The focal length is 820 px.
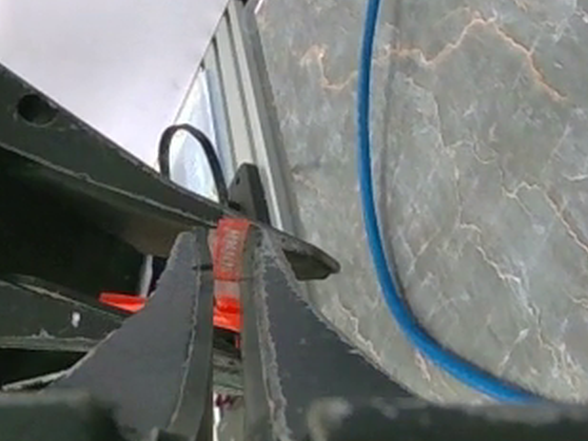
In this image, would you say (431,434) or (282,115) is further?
(282,115)

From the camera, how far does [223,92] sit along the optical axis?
0.68 meters

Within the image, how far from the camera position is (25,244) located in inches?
8.28

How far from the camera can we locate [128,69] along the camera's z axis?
762 millimetres

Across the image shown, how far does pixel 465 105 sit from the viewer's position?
0.36 m

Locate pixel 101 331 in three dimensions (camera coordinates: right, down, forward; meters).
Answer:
(-0.042, 0.024, 0.181)

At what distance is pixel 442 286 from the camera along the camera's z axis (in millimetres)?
353

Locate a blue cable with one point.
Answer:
(366, 170)

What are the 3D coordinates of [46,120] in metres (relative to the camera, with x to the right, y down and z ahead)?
(-0.060, -0.024, 0.195)

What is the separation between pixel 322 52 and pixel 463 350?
246 mm

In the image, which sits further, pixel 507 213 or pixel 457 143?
pixel 457 143

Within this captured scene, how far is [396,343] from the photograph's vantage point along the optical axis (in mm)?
377

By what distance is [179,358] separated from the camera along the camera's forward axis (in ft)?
0.29

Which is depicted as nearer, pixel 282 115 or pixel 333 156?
pixel 333 156

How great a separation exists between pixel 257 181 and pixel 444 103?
0.21m

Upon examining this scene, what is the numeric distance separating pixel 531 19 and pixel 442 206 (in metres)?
0.09

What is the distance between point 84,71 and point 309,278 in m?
0.61

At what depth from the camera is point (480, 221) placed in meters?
0.34
